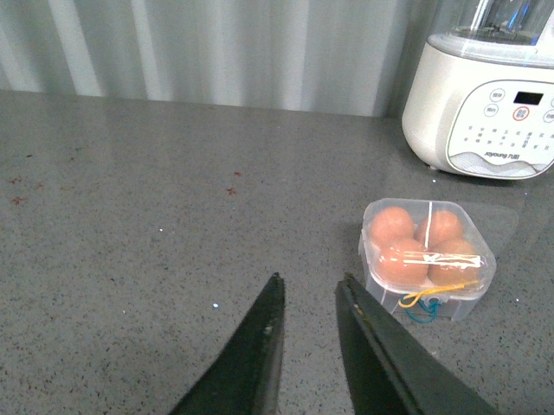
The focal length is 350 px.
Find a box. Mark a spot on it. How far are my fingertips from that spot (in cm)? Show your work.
Where the fingertips would meet: at (306, 285), depth ≈ 10.2 cm
Box: at (424, 246), depth ≈ 29.0 cm
Ahead = object depth − fingertip depth = 29.0 − 10.2 = 18.8 cm
Right of the fingertips ≈ 11.6 cm
Down from the fingertips ≈ 0.7 cm
Straight-line distance = √(ahead² + right² + down²) = √(18.8² + 11.6² + 0.7²) = 22.1 cm
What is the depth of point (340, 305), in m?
0.093
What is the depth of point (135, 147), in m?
0.541
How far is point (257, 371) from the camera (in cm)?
6.3
